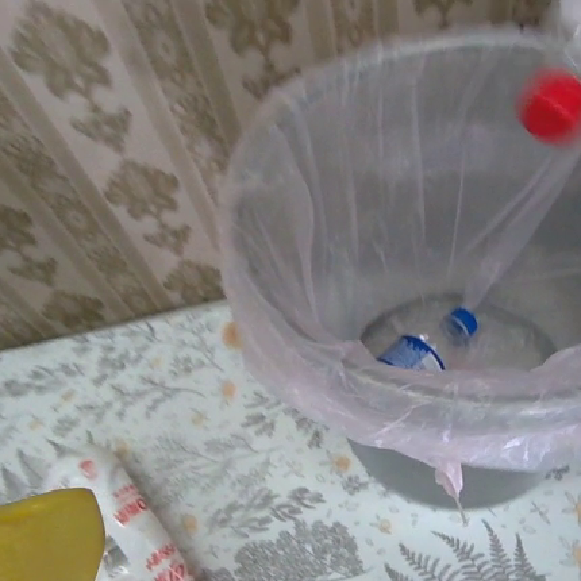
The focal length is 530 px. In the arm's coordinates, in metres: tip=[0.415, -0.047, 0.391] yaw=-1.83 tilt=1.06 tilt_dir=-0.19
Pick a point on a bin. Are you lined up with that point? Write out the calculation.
Bin: at (308, 351)
Where the gripper would land if lowered vertically: below the image
Offset right in the image ≈ -0.026 m
Offset up in the image ≈ 0.088 m
Image right, in the arm's axes = (cos(yaw), sin(yaw)) = (cos(-1.83), sin(-1.83)) = (-0.256, -0.967)
Image up, in the arm's axes = (-sin(yaw), cos(yaw)) = (0.967, -0.256)
Move = offset right × image right + offset up × image up = -0.026 × (-0.256, -0.967) + 0.088 × (0.967, -0.256) = (0.092, 0.003) m
Goal = tip + move = (0.415, -0.047) + (0.092, 0.003) = (0.507, -0.044) m
Length of the move = √(0.092² + 0.003²) = 0.092 m
Lined up (within 0.02 m)? 0.092 ≥ 0.02, so no
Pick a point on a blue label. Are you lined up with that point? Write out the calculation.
Blue label: at (423, 349)
Where the gripper would land if lowered vertically: below the image
Offset right in the image ≈ 0.036 m
Offset up in the image ≈ 0.235 m
Image right, in the arm's axes = (cos(yaw), sin(yaw)) = (cos(-1.83), sin(-1.83)) = (-0.256, -0.967)
Image up, in the arm's axes = (-sin(yaw), cos(yaw)) = (0.967, -0.256)
Move = offset right × image right + offset up × image up = 0.036 × (-0.256, -0.967) + 0.235 × (0.967, -0.256) = (0.218, -0.095) m
Goal = tip + move = (0.415, -0.047) + (0.218, -0.095) = (0.633, -0.142) m
Length of the move = √(0.218² + (-0.095)²) = 0.238 m
Lined up (within 0.02 m)? 0.238 ≥ 0.02, so no
